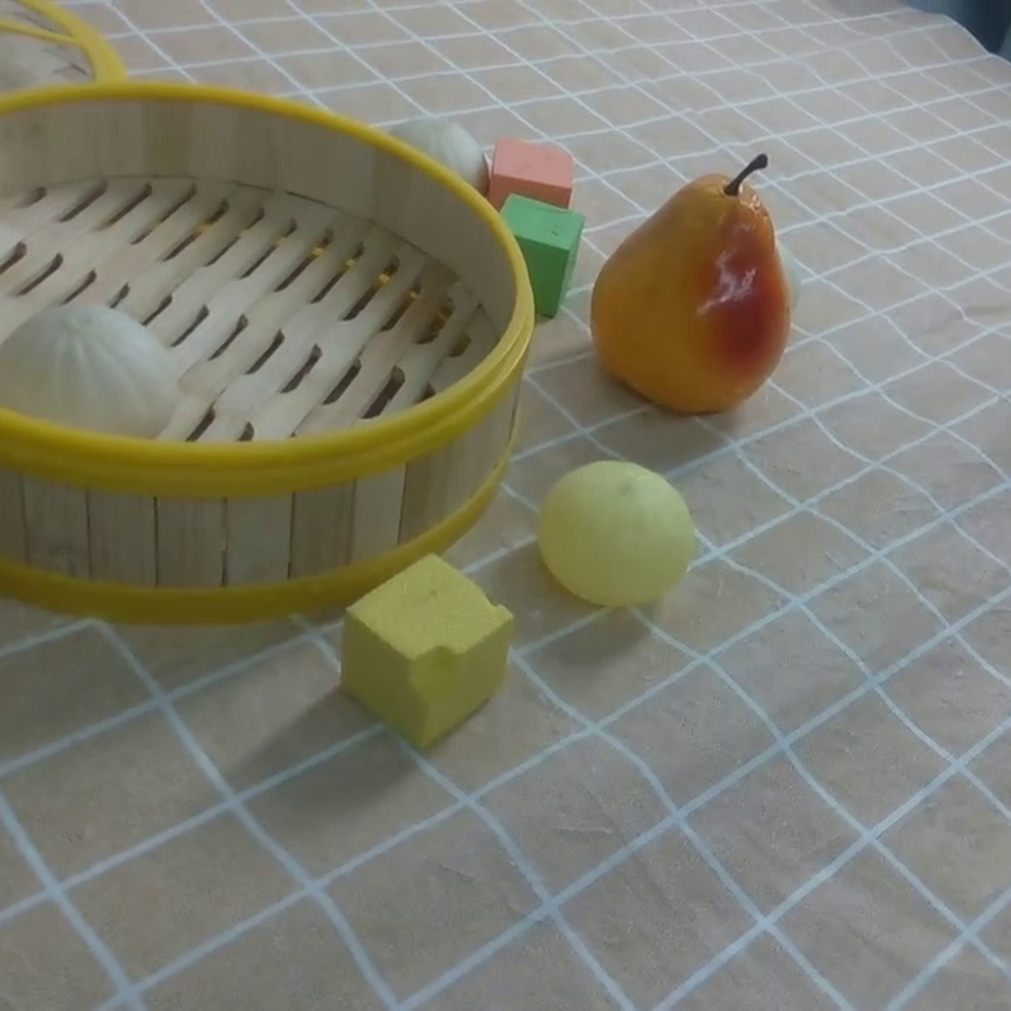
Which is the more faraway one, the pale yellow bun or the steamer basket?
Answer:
pale yellow bun
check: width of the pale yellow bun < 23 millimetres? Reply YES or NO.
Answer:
NO
